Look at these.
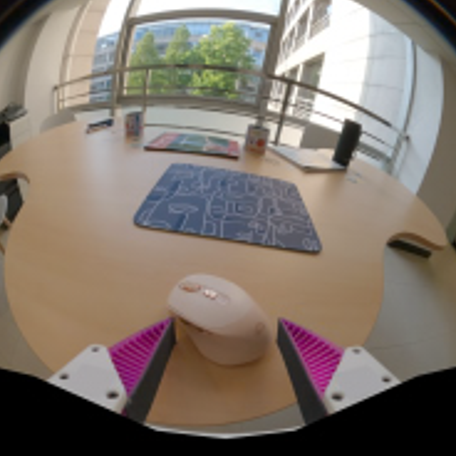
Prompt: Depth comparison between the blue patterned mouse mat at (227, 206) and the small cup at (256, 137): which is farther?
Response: the small cup

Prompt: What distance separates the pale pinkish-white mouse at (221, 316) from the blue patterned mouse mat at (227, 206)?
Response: 23.1 centimetres

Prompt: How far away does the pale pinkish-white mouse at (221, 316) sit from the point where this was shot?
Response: 17.3 centimetres

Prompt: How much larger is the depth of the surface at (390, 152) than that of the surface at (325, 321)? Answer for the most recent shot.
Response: 158.0 centimetres

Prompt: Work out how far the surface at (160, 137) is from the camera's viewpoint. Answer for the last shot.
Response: 66.1 centimetres

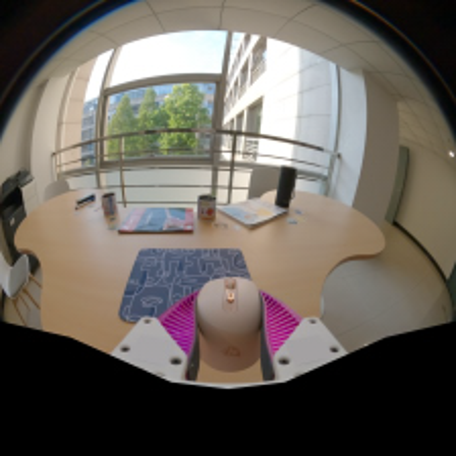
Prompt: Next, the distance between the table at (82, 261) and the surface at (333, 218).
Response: 109.8 centimetres

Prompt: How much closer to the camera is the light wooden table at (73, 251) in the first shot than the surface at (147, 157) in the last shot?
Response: 158.2 centimetres

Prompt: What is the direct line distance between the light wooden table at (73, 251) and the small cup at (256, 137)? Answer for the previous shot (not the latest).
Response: 57.7 centimetres

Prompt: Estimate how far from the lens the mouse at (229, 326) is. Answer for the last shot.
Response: 10.4 centimetres

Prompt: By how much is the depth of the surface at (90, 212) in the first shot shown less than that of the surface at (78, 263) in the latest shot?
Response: 6.1 centimetres

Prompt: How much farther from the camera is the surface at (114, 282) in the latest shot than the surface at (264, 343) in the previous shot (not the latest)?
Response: 17.6 centimetres

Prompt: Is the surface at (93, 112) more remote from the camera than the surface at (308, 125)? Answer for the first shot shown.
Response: yep

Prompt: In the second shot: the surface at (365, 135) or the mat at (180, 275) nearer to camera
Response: the mat at (180, 275)

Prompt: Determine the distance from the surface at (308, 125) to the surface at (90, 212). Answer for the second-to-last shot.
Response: 159.5 centimetres

